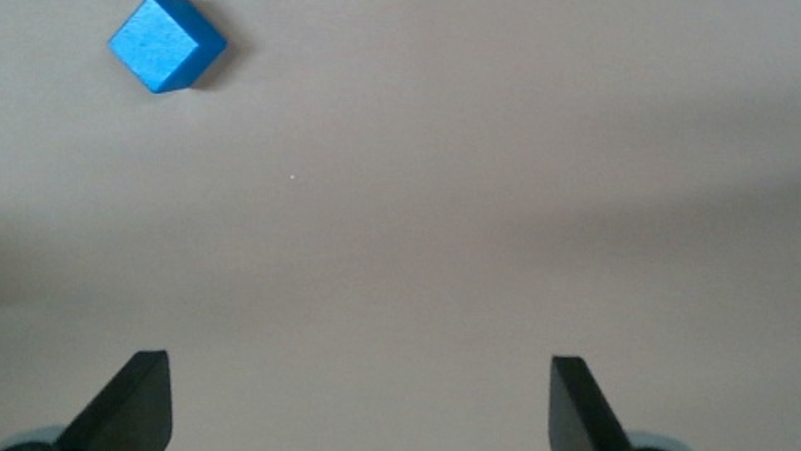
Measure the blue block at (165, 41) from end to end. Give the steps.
Actual size ≈ 6.2 cm
Endpoints: (135, 11), (199, 75)
Size in pixels = √((199 - 135)² + (75 - 11)²) = 91 px
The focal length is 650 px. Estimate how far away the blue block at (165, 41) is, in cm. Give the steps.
Distance from the camera = focal length × actual size / size in pixels = 650 × 6.2 / 91 = 44.3 cm
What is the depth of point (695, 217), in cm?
46.4
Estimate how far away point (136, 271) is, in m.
0.519
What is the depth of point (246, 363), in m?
0.522
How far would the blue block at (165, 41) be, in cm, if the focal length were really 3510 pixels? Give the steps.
Distance from the camera = focal length × actual size / size in pixels = 3510 × 6.2 / 91 = 239.1 cm
